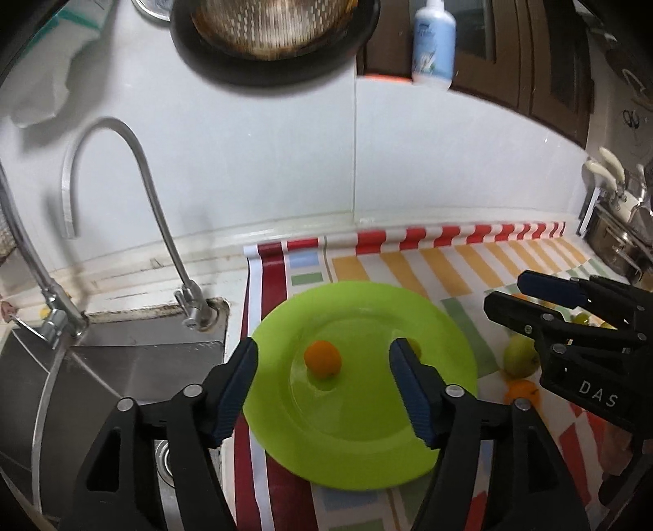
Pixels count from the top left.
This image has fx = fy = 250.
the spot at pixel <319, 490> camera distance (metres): 0.14
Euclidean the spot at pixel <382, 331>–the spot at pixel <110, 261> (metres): 0.43
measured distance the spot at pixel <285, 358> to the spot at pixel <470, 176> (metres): 0.37
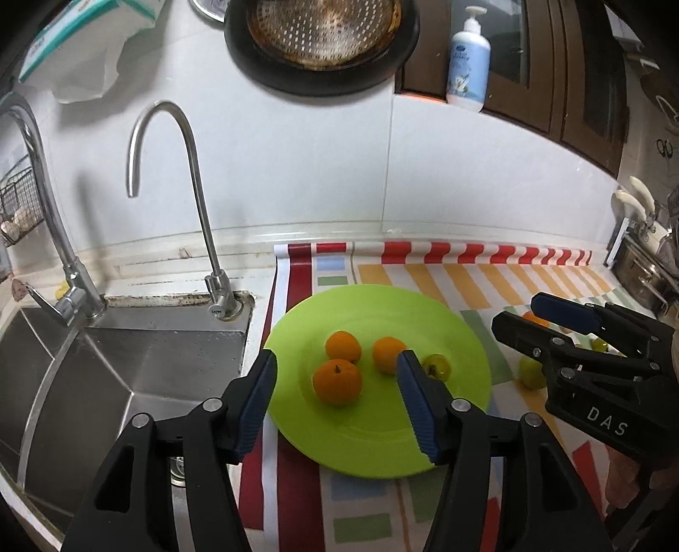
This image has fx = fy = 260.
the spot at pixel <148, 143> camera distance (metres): 0.25
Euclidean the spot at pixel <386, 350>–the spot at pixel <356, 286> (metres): 0.11
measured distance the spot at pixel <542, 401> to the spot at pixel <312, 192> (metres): 0.38
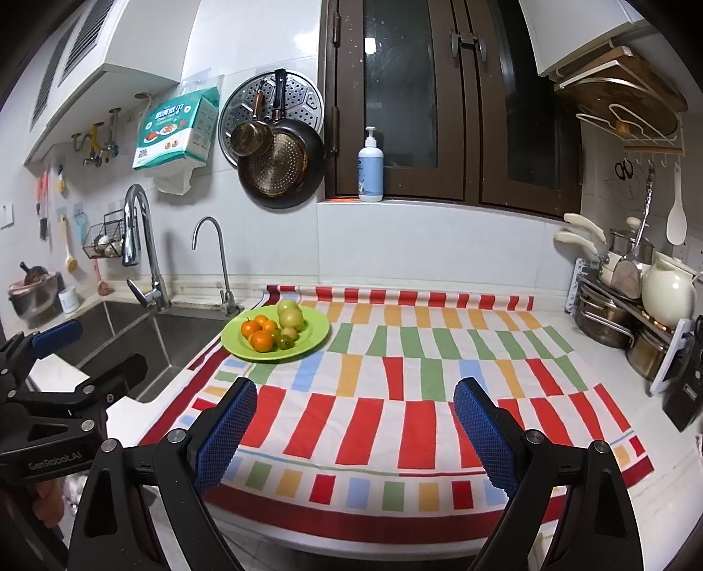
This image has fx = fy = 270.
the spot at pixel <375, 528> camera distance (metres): 0.19
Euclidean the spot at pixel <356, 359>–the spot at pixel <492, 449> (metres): 0.40
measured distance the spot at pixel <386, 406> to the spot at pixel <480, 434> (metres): 0.29
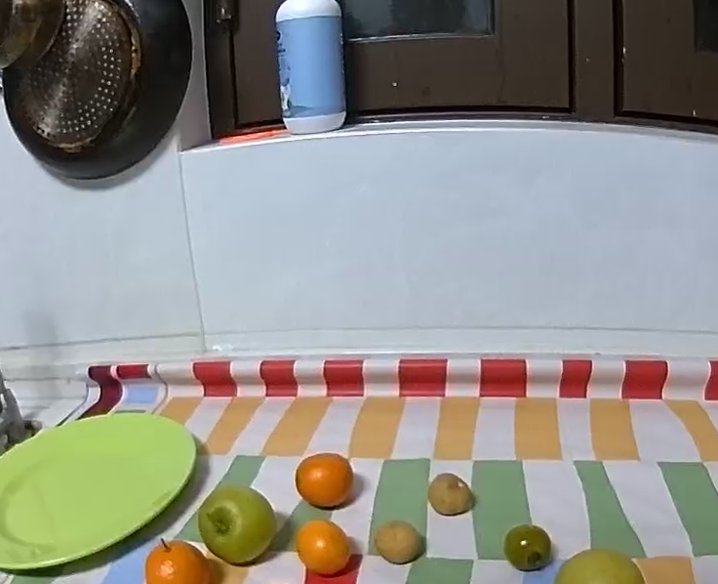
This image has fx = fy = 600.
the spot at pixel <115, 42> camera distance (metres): 0.49
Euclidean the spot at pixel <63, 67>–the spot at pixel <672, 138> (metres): 0.56
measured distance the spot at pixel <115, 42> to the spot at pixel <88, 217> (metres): 0.19
